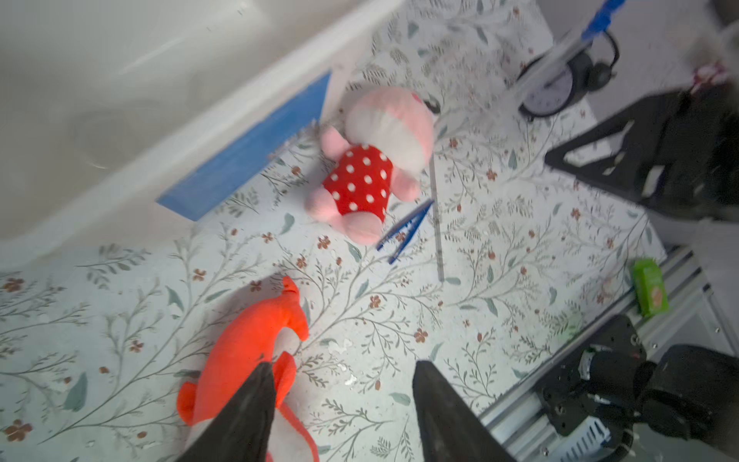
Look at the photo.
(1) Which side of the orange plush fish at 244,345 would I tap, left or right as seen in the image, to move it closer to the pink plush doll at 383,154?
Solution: left
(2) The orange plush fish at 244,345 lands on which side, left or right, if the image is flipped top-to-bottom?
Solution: left
